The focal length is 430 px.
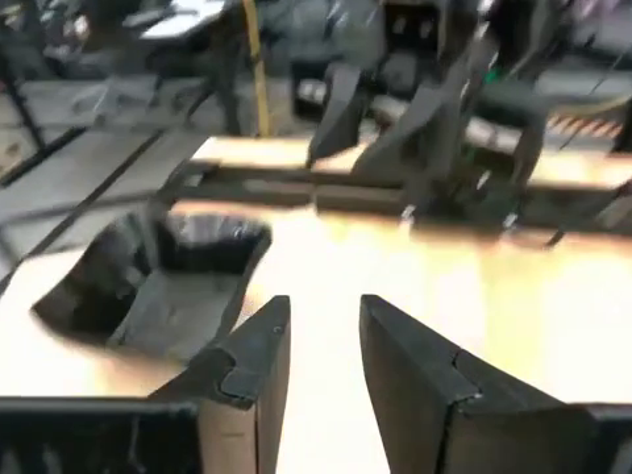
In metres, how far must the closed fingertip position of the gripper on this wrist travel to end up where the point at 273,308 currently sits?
0.021

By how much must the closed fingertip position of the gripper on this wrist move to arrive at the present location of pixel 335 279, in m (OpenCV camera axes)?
(0.016, 0.024, 0.332)

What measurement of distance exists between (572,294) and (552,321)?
43mm

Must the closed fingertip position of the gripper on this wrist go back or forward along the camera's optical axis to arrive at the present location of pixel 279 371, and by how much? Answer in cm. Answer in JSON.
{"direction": "back", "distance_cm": 3.2}

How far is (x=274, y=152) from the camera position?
0.685m

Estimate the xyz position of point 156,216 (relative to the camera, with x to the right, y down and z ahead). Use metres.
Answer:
(-0.092, -0.012, 0.239)

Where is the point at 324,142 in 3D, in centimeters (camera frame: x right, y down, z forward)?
(0.5, -6.0, 27.3)

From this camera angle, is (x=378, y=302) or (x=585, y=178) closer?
(x=378, y=302)

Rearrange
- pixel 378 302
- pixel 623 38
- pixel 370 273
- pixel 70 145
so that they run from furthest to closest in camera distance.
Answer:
pixel 70 145 > pixel 623 38 > pixel 370 273 > pixel 378 302

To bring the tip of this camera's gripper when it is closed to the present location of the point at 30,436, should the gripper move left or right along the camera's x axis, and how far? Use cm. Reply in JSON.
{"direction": "left", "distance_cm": 2.6}

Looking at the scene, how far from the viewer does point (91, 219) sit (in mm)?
2299

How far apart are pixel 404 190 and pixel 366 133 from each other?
227 millimetres

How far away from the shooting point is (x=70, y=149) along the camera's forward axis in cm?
309.8

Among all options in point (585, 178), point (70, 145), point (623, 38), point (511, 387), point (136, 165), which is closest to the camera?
point (511, 387)

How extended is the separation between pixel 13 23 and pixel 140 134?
105.7 centimetres

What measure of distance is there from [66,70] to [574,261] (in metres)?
4.740

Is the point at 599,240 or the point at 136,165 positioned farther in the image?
the point at 136,165

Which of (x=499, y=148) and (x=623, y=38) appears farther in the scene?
(x=623, y=38)

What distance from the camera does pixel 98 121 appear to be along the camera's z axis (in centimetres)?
345.2

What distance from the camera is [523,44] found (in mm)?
366

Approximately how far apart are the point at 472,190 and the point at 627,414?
1.605 ft

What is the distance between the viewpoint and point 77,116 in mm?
3505

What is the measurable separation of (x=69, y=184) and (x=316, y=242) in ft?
8.860

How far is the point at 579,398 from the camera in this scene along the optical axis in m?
0.328

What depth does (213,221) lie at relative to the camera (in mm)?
238

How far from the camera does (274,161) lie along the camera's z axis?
0.660 metres

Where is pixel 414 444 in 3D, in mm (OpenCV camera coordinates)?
(16, 35, 73)
